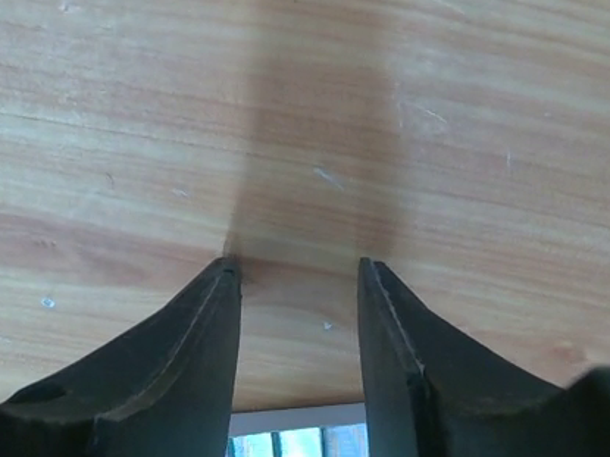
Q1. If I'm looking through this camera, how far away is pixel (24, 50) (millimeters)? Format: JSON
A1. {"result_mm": 129}

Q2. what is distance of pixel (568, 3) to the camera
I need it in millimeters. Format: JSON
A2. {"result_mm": 129}

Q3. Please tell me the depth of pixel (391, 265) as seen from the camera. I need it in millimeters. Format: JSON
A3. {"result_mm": 153}

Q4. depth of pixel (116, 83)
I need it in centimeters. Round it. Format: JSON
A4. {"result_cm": 13}

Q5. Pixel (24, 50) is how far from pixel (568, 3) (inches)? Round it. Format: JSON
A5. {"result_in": 4}

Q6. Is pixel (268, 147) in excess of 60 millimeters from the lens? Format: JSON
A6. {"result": true}

